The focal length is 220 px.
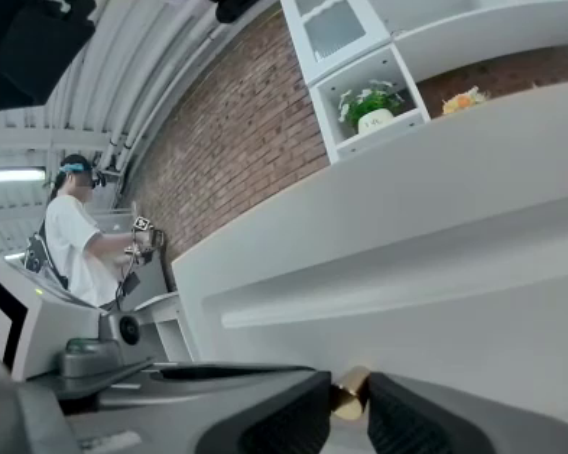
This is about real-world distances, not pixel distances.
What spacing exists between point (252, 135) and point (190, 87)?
1168mm

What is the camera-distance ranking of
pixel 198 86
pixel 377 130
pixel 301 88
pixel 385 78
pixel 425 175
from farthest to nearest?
pixel 198 86 > pixel 301 88 > pixel 385 78 > pixel 377 130 > pixel 425 175

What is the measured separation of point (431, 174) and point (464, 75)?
3.210 feet

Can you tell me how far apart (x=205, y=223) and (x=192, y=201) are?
256 millimetres

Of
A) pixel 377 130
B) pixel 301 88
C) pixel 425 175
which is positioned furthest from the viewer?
pixel 301 88

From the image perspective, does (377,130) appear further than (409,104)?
No

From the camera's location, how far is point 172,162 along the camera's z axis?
2029 mm

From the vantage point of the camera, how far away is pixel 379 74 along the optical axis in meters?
0.61

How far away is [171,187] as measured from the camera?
2036mm

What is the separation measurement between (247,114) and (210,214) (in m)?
0.70

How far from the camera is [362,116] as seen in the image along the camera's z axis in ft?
2.03

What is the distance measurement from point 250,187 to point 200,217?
0.60m

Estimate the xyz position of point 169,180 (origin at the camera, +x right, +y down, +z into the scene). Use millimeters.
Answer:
(-1068, -448, 2061)

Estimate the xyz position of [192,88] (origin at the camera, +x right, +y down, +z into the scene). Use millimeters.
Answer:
(-851, -1219, 1868)

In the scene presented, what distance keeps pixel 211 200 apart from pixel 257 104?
693mm

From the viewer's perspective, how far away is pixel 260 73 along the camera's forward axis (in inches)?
51.36

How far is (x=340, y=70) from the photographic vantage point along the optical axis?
0.61 metres

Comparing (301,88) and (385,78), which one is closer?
(385,78)

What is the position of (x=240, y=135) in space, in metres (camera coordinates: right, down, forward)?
(-0.283, -0.570, 1.391)

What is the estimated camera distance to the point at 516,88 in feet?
1.51

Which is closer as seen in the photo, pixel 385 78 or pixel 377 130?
pixel 377 130

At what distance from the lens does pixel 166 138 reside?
2151mm

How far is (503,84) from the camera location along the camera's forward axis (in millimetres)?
491
